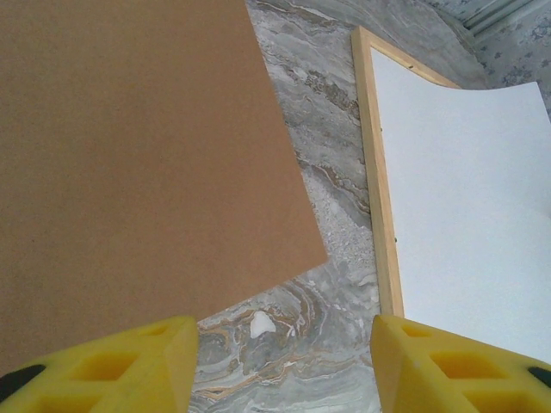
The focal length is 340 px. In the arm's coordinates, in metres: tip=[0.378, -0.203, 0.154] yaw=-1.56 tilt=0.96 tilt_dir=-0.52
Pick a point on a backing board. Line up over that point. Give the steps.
Backing board: at (130, 146)
Spot straight below the gripper: (151, 329)
Offset right in the image ≈ -0.028 m
Offset up in the image ≈ 0.110 m
Image right, in the arm's axes = (cos(yaw), sin(yaw)) = (cos(-1.56), sin(-1.56)) = (0.011, -1.000)
Image up, in the arm's axes = (-sin(yaw), cos(yaw)) = (1.000, 0.011)
Move = offset right · image right + offset up · image up = -0.028 · (0.011, -1.000) + 0.110 · (1.000, 0.011) = (0.110, 0.029) m
Target = tip + move = (0.378, -0.203) + (0.110, 0.029) = (0.488, -0.174) m
Length of the move = √(0.110² + 0.029²) = 0.114 m
Lined up before the move (within 0.02 m)? 0.114 ≥ 0.02, so no
